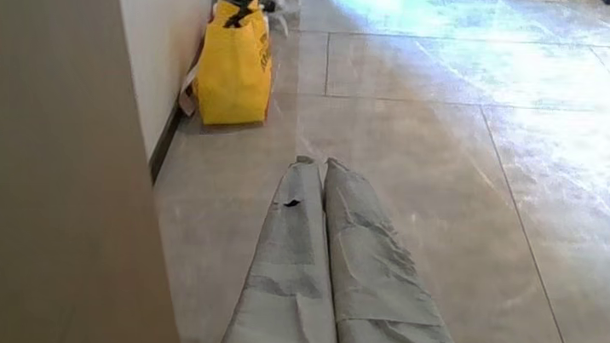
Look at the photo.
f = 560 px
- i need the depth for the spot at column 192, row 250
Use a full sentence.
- The range from the camera to the spot at column 192, row 250 is 41.3 in.
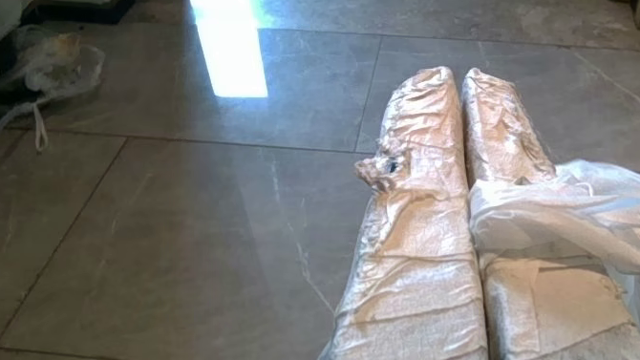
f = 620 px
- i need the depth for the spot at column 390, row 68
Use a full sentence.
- The range from the camera to the spot at column 390, row 68 is 49.4 in.
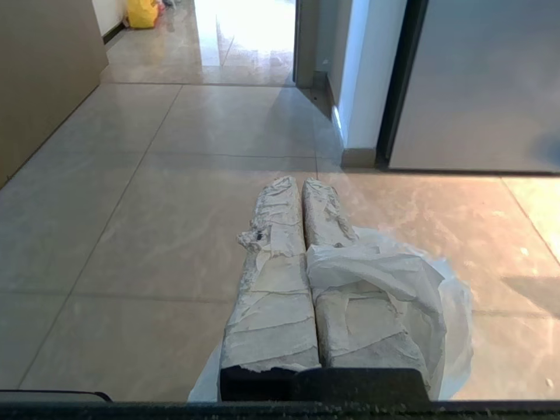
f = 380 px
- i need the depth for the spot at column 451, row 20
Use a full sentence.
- The range from the camera to the spot at column 451, row 20 is 39.5 in.
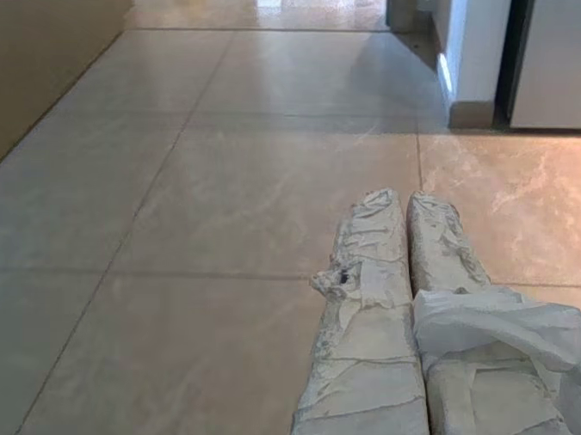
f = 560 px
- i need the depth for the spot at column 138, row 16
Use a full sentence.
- The range from the camera to the spot at column 138, row 16 is 89.3 in.
